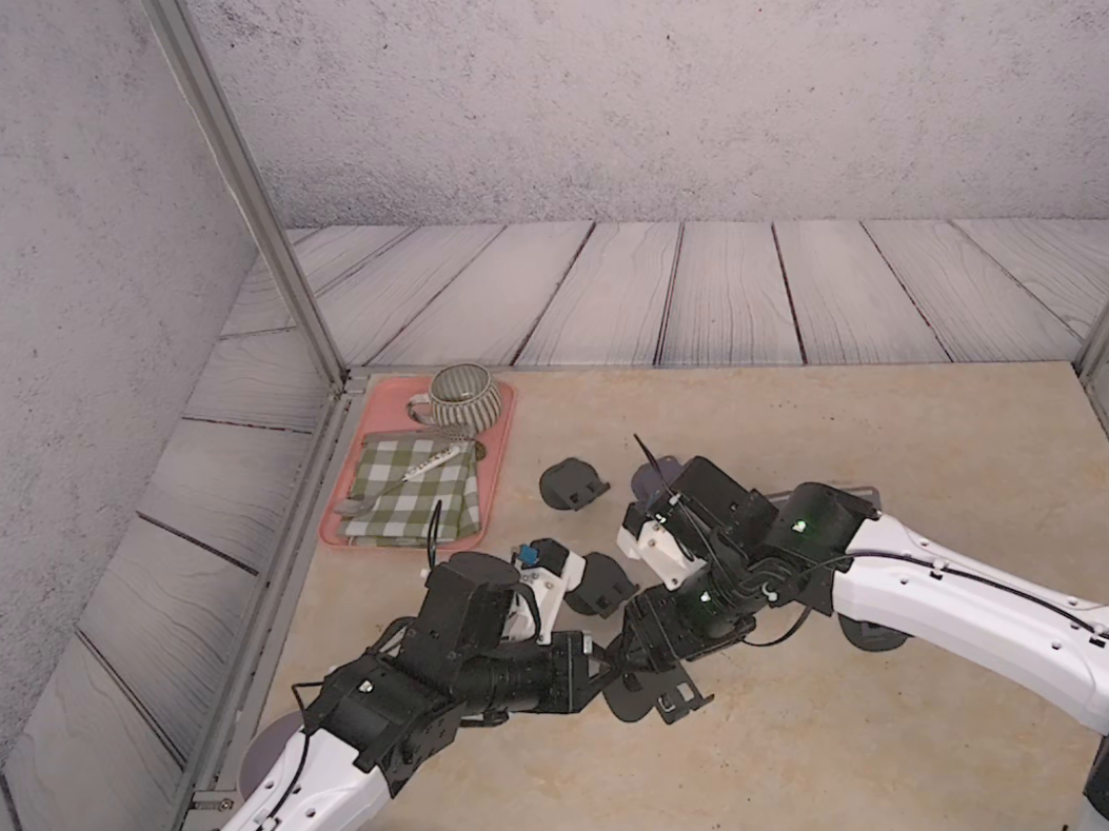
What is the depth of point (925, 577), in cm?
50.8
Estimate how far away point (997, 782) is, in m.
0.838
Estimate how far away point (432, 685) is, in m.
0.578
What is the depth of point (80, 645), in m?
0.733
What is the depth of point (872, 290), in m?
1.169
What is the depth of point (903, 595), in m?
0.511
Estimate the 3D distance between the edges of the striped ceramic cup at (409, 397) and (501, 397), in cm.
13.0
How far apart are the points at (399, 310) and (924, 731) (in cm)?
91.1
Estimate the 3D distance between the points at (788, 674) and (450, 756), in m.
0.386
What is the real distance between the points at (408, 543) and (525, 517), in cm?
15.2
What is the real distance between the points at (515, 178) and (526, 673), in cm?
66.0
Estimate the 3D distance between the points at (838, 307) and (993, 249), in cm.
22.7
